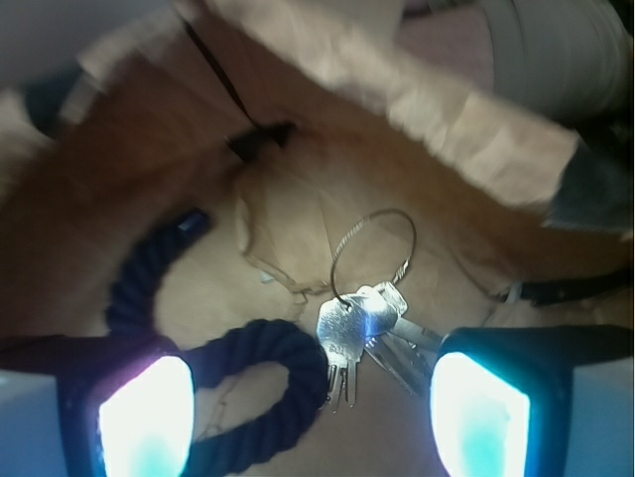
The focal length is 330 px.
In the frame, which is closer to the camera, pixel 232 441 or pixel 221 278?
pixel 232 441

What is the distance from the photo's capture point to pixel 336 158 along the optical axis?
0.566 ft

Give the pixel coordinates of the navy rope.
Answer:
(308, 376)

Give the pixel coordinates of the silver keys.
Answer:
(361, 333)

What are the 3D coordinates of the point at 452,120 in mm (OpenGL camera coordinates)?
(35, 28, -74)

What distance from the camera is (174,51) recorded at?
0.07 metres

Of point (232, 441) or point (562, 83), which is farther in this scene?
point (562, 83)

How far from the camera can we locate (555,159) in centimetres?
7.0

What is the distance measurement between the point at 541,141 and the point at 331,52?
5.3 centimetres

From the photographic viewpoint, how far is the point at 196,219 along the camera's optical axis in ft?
0.55

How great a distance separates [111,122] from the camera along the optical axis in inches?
3.51

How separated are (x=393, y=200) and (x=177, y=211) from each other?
0.376 ft

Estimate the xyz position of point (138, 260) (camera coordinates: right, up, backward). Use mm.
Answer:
(-78, -8, -155)

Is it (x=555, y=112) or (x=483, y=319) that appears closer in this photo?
(x=483, y=319)

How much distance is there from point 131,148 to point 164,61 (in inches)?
1.71

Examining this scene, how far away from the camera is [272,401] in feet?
0.48

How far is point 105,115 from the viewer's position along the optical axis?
3.33 inches

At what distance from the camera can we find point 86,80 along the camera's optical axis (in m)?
0.07
